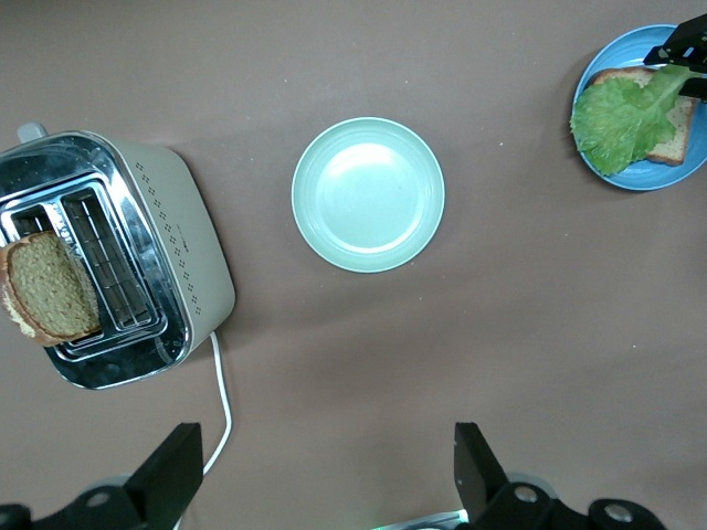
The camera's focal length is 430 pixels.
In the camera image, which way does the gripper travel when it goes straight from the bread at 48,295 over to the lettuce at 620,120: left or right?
right
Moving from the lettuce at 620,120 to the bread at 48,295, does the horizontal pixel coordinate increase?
no
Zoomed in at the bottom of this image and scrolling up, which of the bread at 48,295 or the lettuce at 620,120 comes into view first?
the bread
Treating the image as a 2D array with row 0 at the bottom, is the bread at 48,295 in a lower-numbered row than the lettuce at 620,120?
yes
